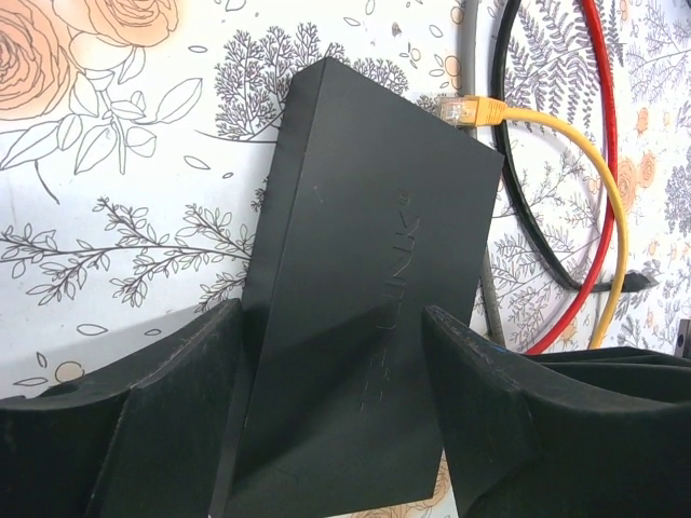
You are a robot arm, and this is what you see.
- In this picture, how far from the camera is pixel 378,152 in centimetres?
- 15 centimeters
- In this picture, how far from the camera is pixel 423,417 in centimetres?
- 18 centimeters
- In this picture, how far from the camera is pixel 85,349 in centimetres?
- 13 centimeters
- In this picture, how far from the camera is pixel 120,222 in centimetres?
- 13 centimeters
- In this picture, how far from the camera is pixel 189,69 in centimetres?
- 14 centimeters
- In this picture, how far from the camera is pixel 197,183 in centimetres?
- 14 centimeters
